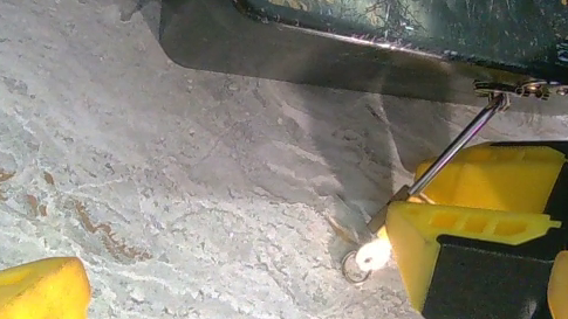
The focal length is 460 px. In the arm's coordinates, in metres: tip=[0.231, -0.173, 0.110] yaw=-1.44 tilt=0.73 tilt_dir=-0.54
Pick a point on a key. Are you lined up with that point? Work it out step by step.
Key: pixel (357, 262)
Spot straight below the gripper: (194, 223)
Error right in the image ~ 0.075 m
Error up in the image ~ -0.023 m
Image right, in the arm's axes = (cos(yaw), sin(yaw)) = (cos(-1.44), sin(-1.44)) = (0.130, -0.991)
Image up, in the arm's axes = (-sin(yaw), cos(yaw)) = (0.991, 0.130)
Move = error right * image right + error up * image up = 0.075 * (0.130, -0.991) + (-0.023) * (0.991, 0.130) = (-0.013, -0.077) m
Target = tip + move = (0.231, -0.173) + (-0.013, -0.077) = (0.218, -0.250) m
Length of the move = sqrt((-0.013)**2 + (-0.077)**2) = 0.078 m
Lined up (within 0.02 m)? 0.078 >= 0.02, so no
